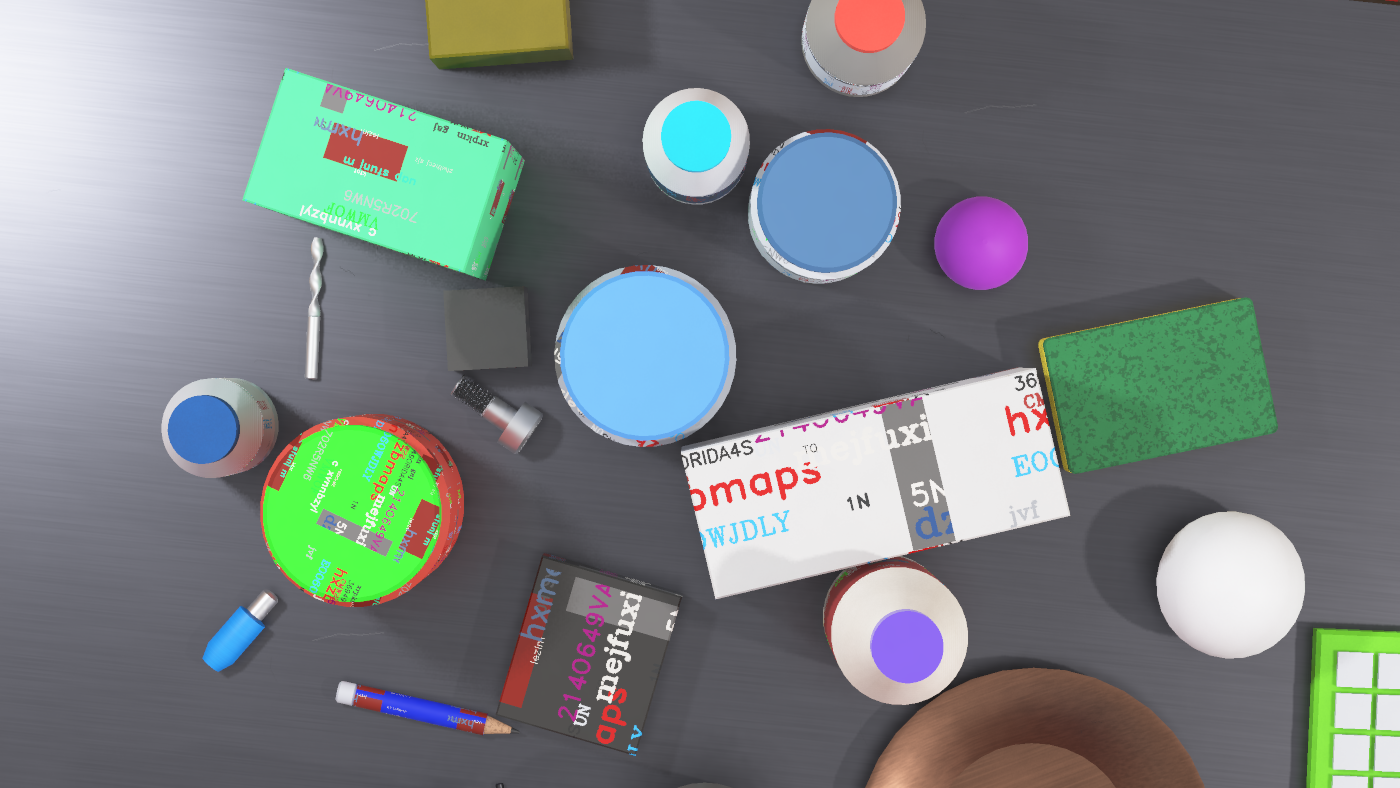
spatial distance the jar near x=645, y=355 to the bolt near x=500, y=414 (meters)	0.11
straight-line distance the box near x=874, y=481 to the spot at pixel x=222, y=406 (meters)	0.29
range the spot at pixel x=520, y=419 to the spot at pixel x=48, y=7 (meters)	0.29
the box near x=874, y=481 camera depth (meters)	1.57
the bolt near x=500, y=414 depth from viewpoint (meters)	1.65
